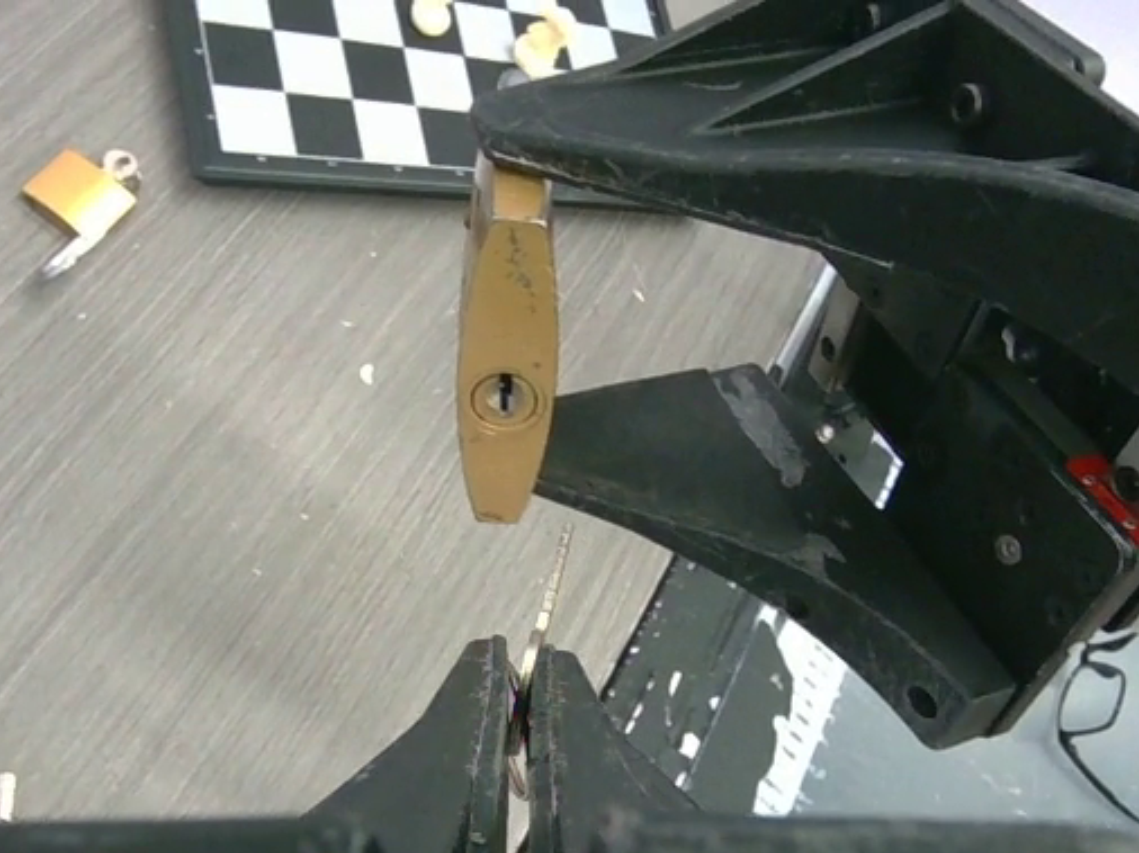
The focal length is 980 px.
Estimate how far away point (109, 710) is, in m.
0.397
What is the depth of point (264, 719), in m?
0.425
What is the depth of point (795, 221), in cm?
14.9
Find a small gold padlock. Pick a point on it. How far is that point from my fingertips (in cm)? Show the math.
Where the fingertips would meet: pixel (510, 663), depth ≈ 14.9 cm
Small gold padlock: pixel (77, 190), depth ≈ 43.3 cm
Ahead = object depth − fingertip depth = 43.3 − 14.9 = 28.4 cm
Right of the fingertips ≈ -20.0 cm
Down from the fingertips ≈ -17.6 cm
Total distance = √(ahead² + right² + down²) = √(28.4² + (-20.0)² + (-17.6)²) = 38.9 cm
